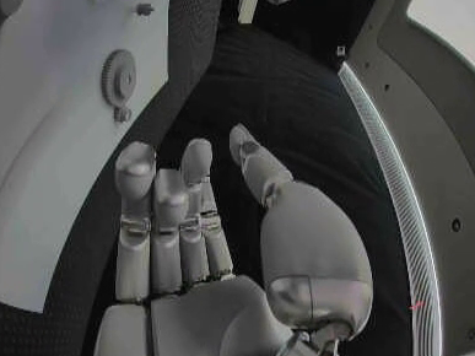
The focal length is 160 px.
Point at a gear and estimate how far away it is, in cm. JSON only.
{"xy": [119, 79], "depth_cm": 15.7}
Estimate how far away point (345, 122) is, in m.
1.489
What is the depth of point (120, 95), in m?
0.170
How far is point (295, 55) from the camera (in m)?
2.004
